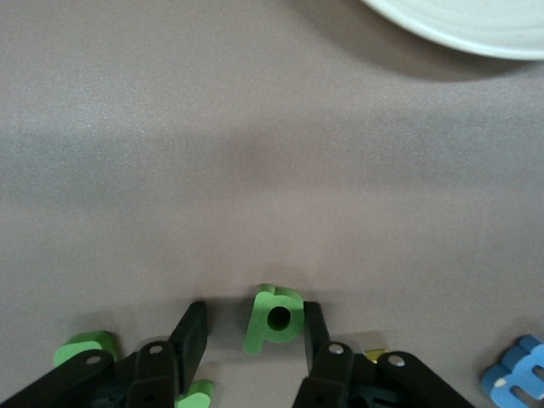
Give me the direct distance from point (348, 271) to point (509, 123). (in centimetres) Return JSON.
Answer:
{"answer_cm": 9.2}
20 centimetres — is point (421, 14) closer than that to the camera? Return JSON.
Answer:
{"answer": true}
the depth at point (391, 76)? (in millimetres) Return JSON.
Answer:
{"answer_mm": 132}
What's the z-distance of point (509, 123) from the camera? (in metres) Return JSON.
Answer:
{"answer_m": 0.135}
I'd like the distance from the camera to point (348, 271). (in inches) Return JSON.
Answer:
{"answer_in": 5.9}
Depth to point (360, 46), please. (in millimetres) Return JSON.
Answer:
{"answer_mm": 130}
